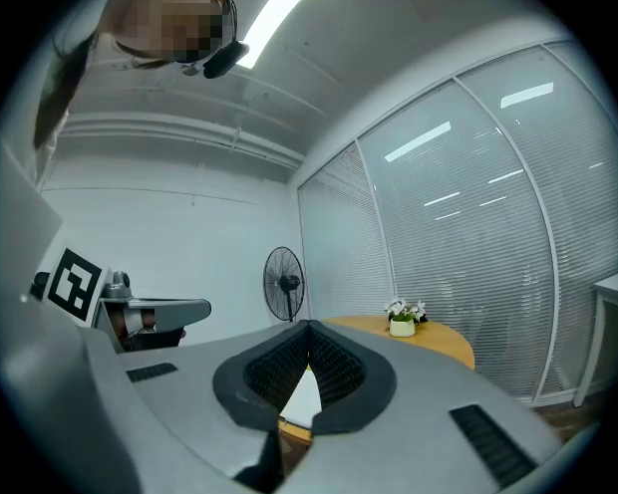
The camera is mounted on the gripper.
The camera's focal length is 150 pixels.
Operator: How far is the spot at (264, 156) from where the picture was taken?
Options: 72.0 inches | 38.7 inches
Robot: 72.0 inches
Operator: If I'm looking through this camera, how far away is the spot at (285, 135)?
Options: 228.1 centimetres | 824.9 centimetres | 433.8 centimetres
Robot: 228.1 centimetres
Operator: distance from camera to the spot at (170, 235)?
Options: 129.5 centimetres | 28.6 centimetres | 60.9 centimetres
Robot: 129.5 centimetres
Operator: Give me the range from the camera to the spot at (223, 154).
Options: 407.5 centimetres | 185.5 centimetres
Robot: 185.5 centimetres
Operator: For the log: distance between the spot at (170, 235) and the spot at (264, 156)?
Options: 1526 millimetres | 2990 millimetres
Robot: 1526 millimetres
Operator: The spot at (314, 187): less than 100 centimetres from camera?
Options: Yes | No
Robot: No
